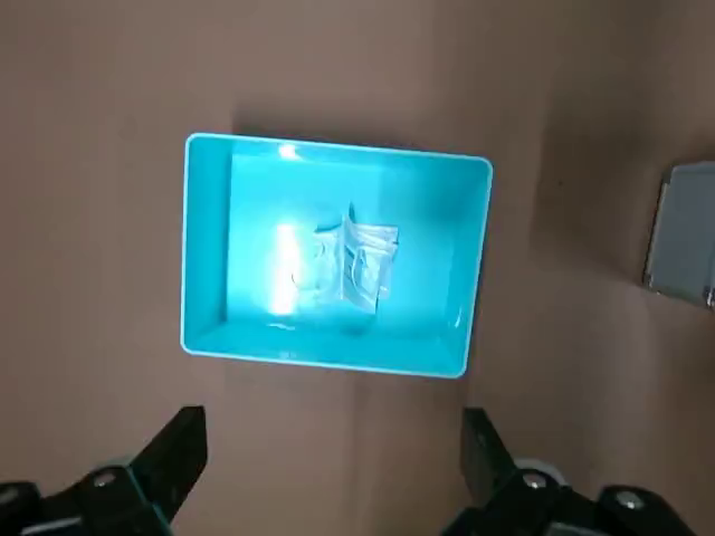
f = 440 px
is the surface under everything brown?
Yes, the surface is brown.
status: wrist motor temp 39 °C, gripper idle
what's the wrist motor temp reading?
The wrist motor temp is 39 °C.
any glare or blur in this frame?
Yes, there are bright reflections on the shiny plastic and the image is a bit soft.
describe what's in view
A light blue rectangular tray with a crumpled, pale item that looks like a face mask sits on a brown surface, with black gripper parts at the bottom corners and part of a grey object at the right edge.
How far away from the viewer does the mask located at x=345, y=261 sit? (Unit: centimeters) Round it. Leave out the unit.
56
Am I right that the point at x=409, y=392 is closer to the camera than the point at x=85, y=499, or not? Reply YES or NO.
NO
